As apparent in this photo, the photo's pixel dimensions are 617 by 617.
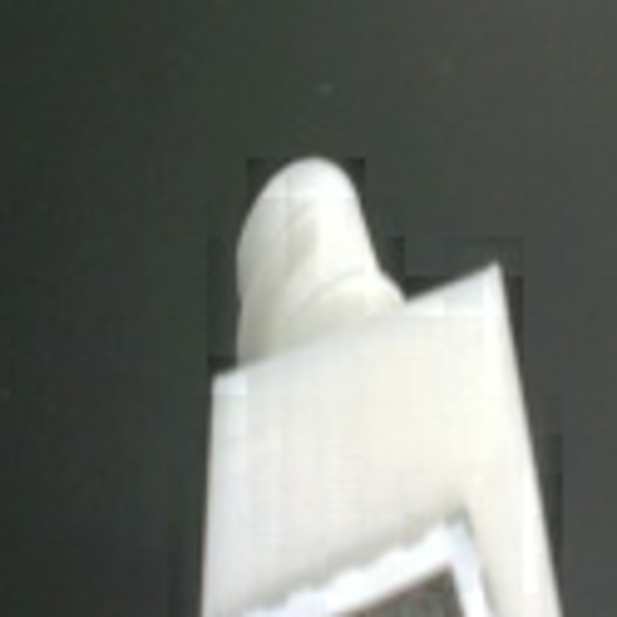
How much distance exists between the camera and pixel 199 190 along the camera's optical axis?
6.53 inches

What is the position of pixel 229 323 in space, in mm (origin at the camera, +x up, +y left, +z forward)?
(-2, 15, 149)

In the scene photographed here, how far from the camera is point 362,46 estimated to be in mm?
185

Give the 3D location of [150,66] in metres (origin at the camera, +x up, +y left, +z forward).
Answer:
(0.032, 0.037, 0.186)

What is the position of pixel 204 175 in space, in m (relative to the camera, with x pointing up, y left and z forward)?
(0.016, 0.022, 0.168)

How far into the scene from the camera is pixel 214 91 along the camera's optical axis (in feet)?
0.593

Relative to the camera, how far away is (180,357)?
145 millimetres

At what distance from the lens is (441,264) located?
0.153m

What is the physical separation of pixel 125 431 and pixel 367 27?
8.5 centimetres

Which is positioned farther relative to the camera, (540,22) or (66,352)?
(540,22)

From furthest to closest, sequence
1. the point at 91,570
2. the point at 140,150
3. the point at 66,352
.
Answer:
the point at 140,150 > the point at 66,352 > the point at 91,570

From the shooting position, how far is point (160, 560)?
0.127 m

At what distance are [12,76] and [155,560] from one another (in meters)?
0.092

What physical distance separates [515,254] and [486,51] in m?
0.041

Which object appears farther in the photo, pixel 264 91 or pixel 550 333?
pixel 264 91

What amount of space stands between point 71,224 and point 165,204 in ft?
0.063

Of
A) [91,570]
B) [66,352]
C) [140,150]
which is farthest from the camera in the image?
[140,150]

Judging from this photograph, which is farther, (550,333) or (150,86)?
(150,86)

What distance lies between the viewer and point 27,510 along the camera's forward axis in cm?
13.2

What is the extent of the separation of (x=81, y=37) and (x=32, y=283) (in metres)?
0.050

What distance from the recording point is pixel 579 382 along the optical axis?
0.453 ft

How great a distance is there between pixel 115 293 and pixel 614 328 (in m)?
0.095

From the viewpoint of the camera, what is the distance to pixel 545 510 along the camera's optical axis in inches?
4.98
